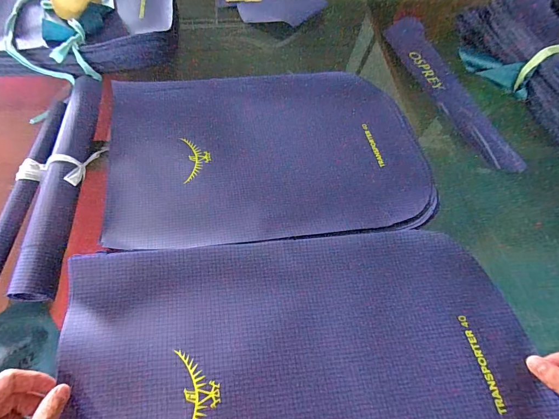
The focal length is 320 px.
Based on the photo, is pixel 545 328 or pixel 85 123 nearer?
pixel 85 123

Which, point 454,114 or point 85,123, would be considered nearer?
point 85,123

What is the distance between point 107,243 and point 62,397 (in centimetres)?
18.4

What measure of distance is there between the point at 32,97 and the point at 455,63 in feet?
3.14

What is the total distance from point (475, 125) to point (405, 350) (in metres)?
0.49

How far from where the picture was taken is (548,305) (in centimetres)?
64.6

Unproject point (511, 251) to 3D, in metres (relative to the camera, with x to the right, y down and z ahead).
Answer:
(0.452, 0.083, 0.690)

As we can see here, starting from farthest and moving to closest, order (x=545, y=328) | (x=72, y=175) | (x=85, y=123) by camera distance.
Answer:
1. (x=545, y=328)
2. (x=85, y=123)
3. (x=72, y=175)

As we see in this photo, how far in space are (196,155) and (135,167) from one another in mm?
99

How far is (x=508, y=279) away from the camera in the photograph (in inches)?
27.88

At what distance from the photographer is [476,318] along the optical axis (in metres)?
0.40

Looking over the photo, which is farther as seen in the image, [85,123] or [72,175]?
[85,123]

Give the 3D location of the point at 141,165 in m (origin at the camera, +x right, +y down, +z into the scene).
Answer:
(-0.220, -0.070, 0.492)

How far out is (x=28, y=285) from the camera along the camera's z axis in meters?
0.37

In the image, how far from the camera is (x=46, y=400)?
27.9 centimetres

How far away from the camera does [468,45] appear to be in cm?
76.9

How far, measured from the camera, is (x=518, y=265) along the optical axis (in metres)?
0.69

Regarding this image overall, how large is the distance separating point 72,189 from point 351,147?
459mm

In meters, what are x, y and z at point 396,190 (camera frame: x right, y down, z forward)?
(0.186, -0.032, 0.548)

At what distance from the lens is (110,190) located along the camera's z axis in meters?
0.46

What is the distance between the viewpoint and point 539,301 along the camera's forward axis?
658 mm

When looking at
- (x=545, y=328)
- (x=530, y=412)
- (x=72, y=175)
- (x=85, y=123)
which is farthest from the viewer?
(x=545, y=328)
